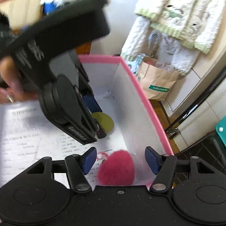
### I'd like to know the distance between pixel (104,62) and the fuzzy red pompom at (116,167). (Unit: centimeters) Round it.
18 cm

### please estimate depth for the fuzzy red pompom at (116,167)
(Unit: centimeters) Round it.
20 cm

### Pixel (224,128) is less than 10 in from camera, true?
nope

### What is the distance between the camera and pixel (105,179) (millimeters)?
188 mm

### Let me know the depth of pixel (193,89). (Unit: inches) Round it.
37 in

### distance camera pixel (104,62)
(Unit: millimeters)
220 mm

